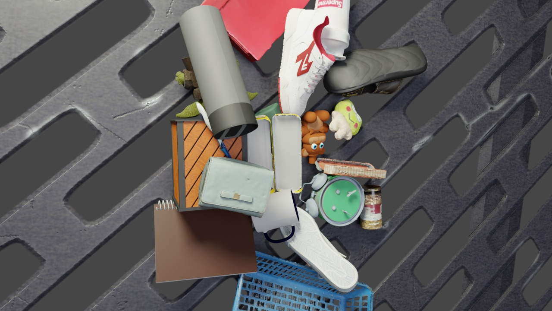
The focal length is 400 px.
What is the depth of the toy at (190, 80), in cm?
83.9
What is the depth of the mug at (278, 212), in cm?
89.6
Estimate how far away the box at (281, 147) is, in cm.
87.9
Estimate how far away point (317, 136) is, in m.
0.908
